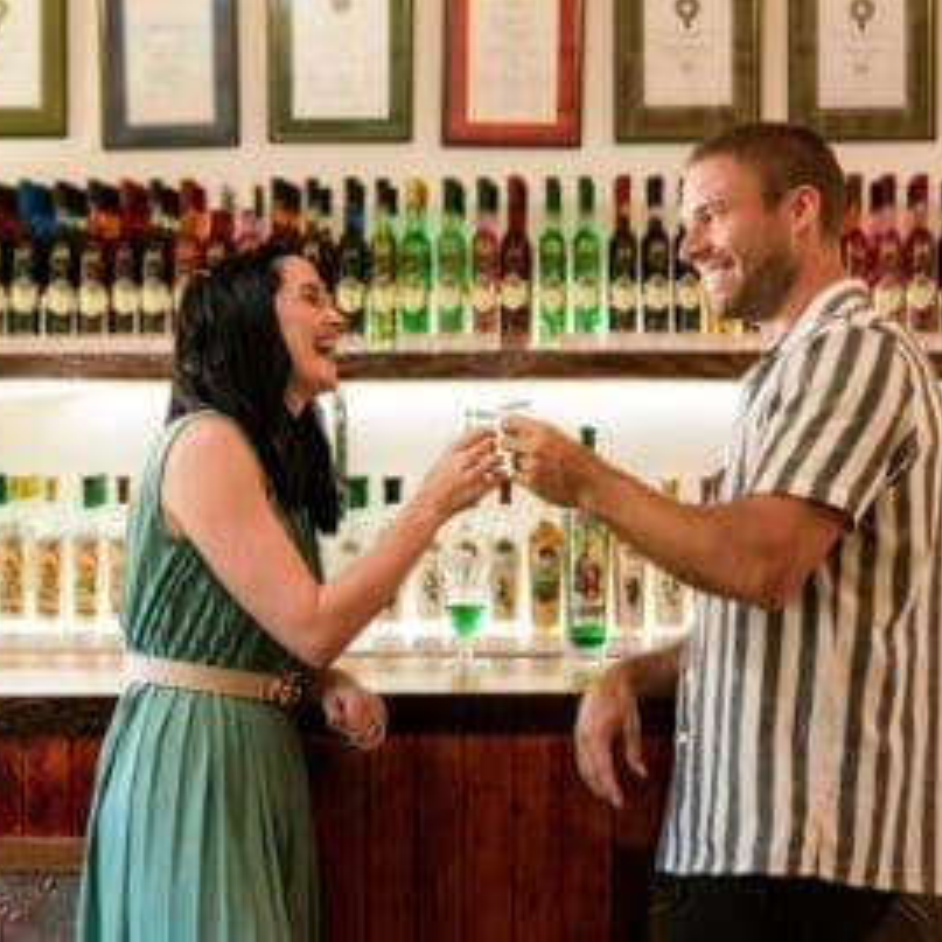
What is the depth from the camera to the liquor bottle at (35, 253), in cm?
352.1
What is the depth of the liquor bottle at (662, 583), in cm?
349.0
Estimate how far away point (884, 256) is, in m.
3.48
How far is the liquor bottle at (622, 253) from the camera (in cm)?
347.3
